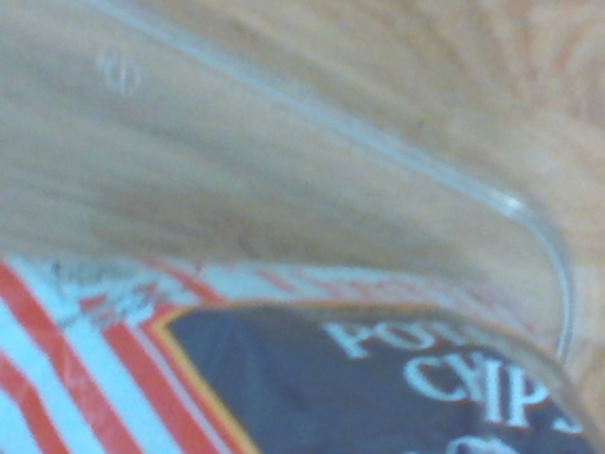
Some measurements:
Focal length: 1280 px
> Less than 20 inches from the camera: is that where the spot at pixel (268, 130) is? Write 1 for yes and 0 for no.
1
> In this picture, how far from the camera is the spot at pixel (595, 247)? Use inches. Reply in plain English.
I'd say 12.7 inches.
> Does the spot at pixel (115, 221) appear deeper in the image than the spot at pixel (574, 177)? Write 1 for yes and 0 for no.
0
